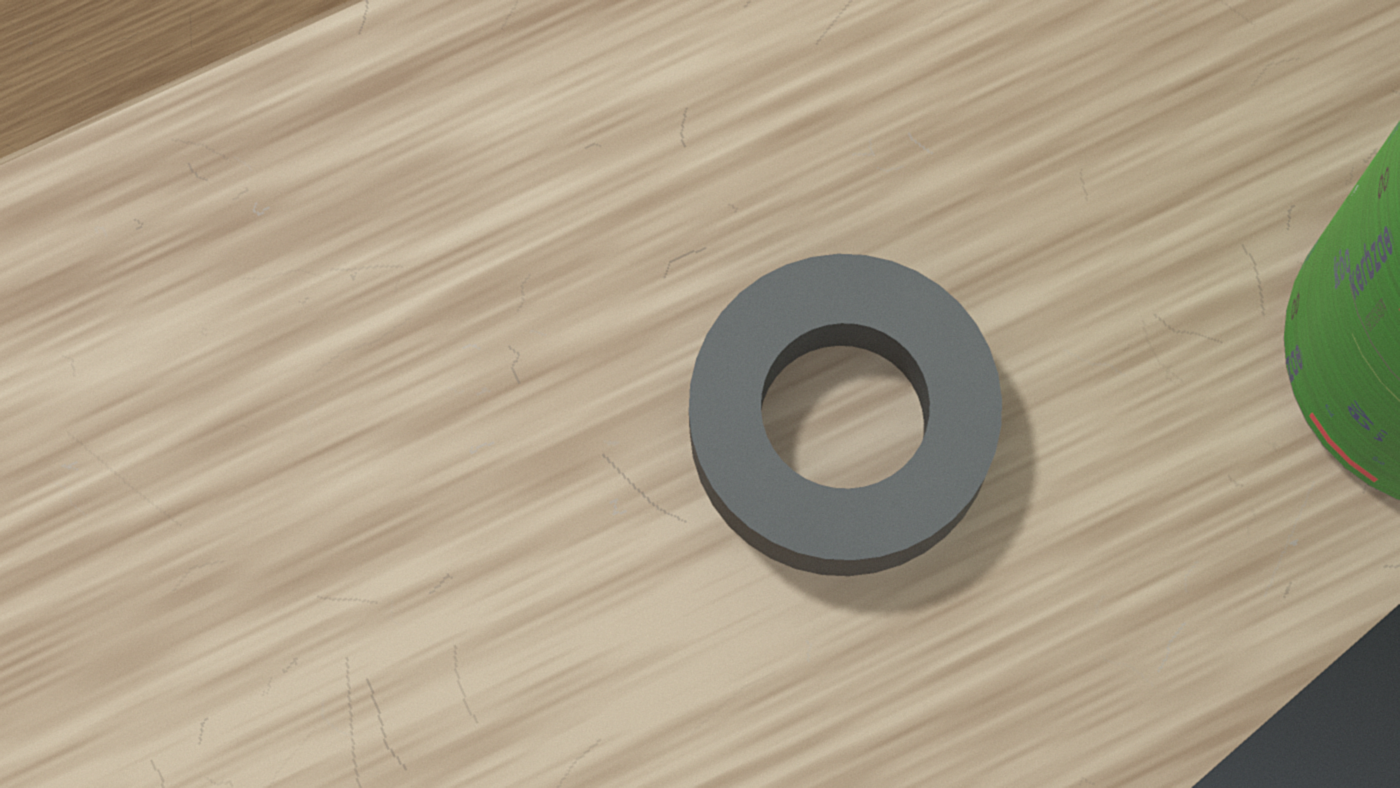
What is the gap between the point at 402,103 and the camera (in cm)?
65.9

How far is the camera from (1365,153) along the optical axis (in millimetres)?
655

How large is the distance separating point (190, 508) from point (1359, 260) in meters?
0.23

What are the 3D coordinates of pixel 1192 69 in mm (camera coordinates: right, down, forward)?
(98, -65, 659)

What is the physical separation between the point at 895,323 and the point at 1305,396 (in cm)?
8.0

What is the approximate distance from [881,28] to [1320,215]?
95 millimetres

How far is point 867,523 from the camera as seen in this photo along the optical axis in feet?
2.04

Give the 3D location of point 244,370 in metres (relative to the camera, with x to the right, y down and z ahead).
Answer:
(-0.089, -0.005, 0.647)

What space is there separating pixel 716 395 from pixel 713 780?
0.241ft

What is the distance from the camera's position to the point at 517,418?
645 millimetres

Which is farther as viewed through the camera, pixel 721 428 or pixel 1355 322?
pixel 721 428

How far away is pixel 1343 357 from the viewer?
0.59 meters

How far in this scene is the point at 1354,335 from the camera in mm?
583

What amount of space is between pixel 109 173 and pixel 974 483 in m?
0.18

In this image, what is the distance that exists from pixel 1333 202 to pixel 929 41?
0.282 feet

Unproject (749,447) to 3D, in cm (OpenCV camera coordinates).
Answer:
(0.9, 1.0, 62.4)

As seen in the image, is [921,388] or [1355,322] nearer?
[1355,322]

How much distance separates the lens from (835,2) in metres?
0.66

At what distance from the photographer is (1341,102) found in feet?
2.16

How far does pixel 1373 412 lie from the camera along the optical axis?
59.8 centimetres

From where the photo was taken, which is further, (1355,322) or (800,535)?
(800,535)
